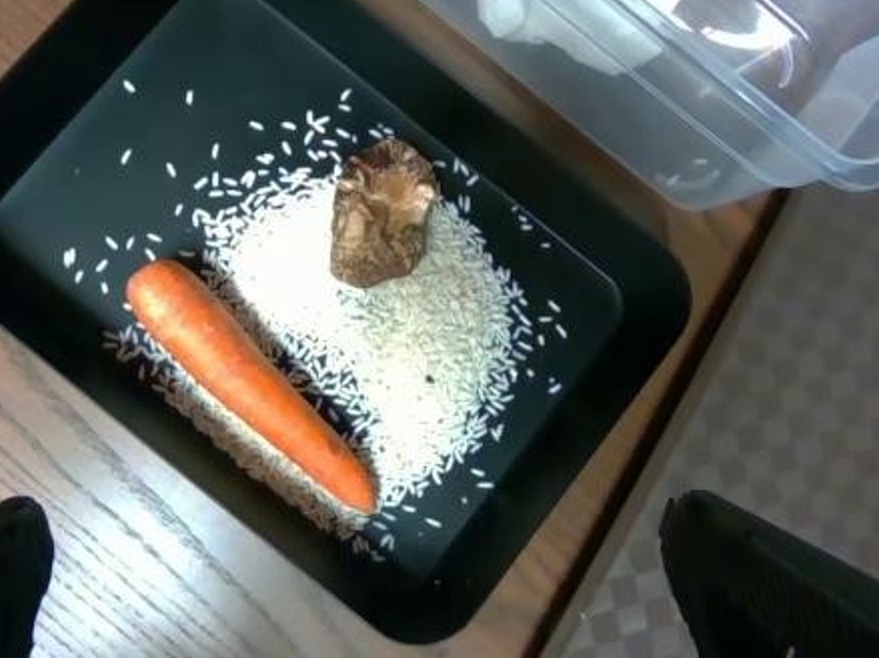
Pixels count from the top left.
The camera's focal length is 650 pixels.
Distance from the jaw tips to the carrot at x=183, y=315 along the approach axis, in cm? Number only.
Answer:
15.3
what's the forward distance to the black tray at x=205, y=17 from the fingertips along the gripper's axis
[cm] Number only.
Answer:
25.1
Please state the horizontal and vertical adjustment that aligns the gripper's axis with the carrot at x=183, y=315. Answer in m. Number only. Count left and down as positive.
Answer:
0.068, 0.045
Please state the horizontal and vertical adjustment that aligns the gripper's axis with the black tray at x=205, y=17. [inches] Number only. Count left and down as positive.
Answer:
2.8, -2.3
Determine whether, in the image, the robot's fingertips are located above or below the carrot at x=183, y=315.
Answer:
below
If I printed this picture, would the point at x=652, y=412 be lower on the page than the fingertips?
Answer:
no
